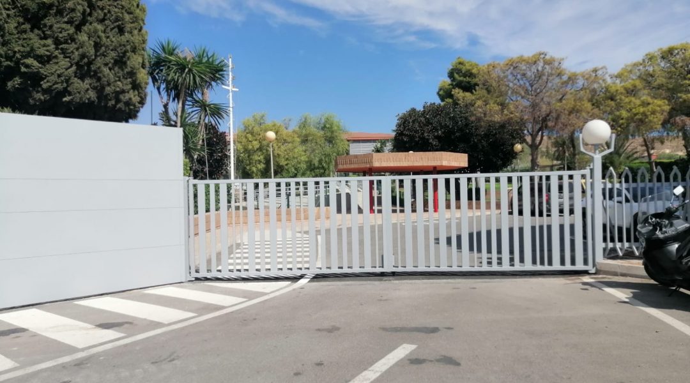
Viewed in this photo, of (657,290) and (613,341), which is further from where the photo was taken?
(657,290)

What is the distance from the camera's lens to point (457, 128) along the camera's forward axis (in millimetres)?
30734

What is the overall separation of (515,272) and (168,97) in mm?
16350

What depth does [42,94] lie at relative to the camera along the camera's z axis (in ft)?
45.4

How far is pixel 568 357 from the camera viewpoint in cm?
403

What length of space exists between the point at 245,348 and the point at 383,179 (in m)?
3.87

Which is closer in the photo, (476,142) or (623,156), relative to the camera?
(476,142)

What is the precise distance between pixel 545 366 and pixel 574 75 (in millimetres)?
25752

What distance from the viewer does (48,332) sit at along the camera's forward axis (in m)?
5.30

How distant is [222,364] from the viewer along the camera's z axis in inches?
162

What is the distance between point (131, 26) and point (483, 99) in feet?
73.1

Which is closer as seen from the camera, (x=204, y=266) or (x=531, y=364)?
(x=531, y=364)

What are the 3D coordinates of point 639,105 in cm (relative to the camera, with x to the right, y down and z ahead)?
(1684, -496, 2675)

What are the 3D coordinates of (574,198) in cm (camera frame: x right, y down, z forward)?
(367, 11, 748)

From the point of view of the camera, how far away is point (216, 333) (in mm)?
5043

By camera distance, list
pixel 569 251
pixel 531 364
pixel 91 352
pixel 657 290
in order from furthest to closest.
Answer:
pixel 569 251 → pixel 657 290 → pixel 91 352 → pixel 531 364

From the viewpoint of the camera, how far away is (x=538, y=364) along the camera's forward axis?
389 cm

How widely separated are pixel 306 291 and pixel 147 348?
274cm

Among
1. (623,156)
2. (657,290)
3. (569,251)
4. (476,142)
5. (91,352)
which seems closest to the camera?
(91,352)

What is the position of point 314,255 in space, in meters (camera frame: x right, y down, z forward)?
(-0.50, 1.07, 7.77)

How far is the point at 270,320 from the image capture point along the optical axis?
5.50 m

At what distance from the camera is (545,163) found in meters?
56.4

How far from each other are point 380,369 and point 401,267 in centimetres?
407
